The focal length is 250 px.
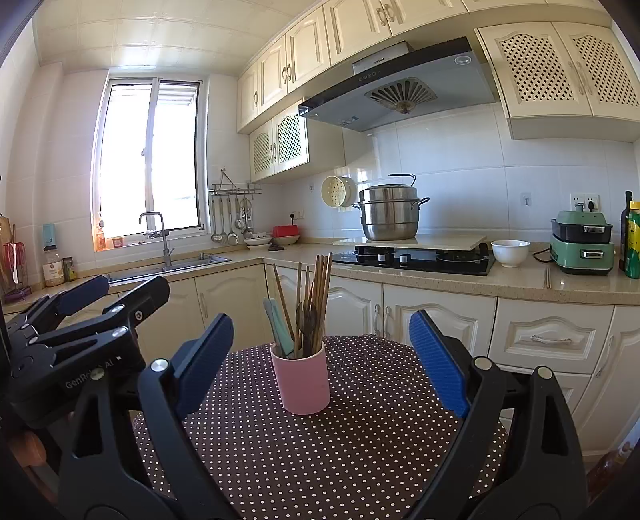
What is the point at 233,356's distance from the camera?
493 millimetres

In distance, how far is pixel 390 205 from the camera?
101.3 cm

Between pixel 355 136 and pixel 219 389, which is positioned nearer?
pixel 219 389

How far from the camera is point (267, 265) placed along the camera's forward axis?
4.592 ft

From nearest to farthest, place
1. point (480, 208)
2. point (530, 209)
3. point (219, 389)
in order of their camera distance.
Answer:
point (219, 389)
point (530, 209)
point (480, 208)

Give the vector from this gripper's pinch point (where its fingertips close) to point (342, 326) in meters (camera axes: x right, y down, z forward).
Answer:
(0.090, 0.305, 0.891)

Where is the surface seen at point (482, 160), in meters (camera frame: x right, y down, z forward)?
(0.782, -0.420, 0.953)

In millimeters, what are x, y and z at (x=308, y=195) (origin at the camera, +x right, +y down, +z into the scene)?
(-101, -410, 1945)

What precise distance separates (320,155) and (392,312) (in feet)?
3.448

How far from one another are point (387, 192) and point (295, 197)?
1.174 m

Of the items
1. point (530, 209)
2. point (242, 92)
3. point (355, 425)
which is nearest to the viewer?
point (355, 425)

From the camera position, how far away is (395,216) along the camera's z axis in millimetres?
1017

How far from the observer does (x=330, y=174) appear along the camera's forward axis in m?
1.727

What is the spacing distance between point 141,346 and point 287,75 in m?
1.748

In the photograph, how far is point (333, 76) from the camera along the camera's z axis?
1.098 m

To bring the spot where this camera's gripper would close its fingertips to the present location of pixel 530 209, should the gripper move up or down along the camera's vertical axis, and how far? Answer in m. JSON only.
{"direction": "up", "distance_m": 0.210}

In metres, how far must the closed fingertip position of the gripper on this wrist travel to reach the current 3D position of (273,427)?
0.284

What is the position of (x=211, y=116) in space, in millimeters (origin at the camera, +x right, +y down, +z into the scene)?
(-898, -1070, 1669)

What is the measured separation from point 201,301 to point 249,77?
5.667 ft

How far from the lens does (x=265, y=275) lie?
1.427 metres

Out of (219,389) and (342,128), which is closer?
(219,389)

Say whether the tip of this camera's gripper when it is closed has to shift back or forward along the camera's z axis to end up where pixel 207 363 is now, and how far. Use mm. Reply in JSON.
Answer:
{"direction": "back", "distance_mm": 45}

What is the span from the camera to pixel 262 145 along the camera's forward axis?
5.830 feet

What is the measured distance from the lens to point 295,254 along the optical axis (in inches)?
57.51

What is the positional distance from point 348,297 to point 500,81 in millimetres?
1059

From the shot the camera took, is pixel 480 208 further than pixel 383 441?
Yes

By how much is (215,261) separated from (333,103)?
110.7cm
